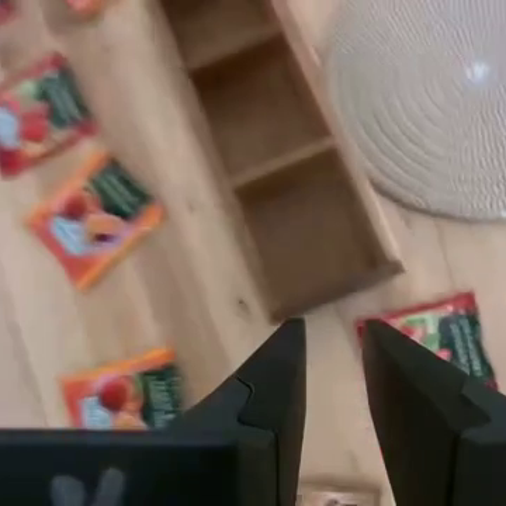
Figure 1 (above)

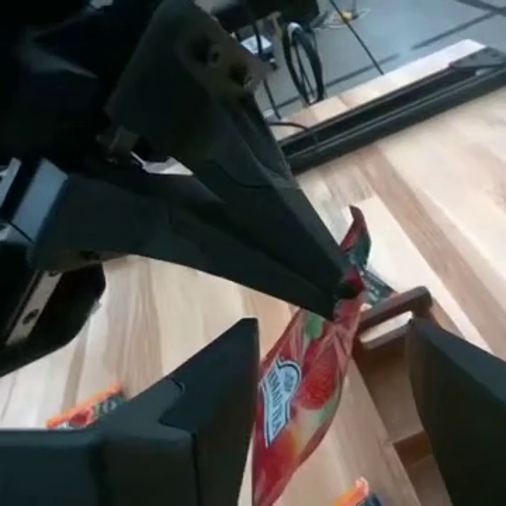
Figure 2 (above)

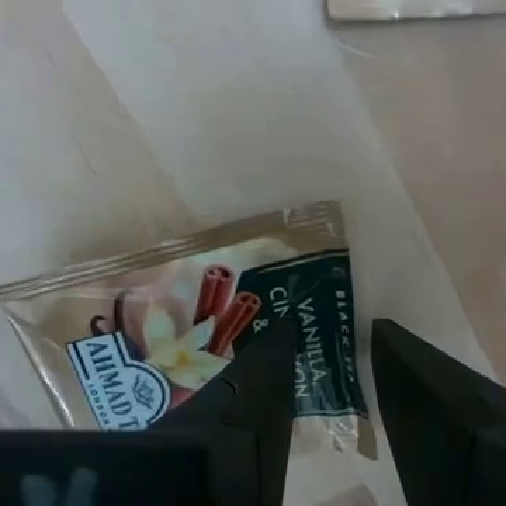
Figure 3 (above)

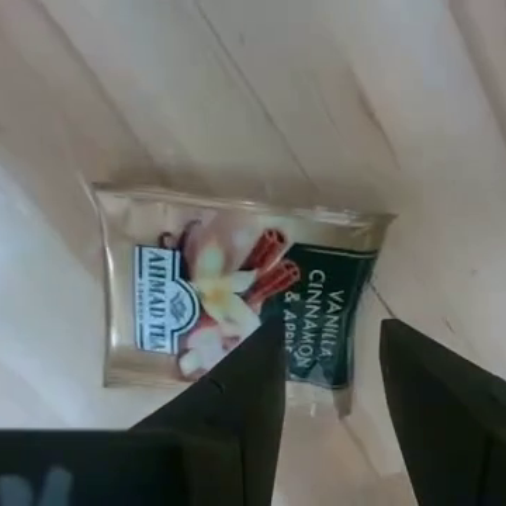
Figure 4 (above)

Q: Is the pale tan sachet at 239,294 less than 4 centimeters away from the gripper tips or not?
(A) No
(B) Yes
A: B
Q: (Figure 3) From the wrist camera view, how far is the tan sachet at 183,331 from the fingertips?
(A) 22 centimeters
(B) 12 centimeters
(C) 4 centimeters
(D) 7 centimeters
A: C
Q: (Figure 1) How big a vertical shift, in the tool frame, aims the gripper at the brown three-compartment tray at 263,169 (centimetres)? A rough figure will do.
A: Up 1 centimeter.
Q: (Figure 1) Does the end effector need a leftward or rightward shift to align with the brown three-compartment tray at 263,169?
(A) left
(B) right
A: A
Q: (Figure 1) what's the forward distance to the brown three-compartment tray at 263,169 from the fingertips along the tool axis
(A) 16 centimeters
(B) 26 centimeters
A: A
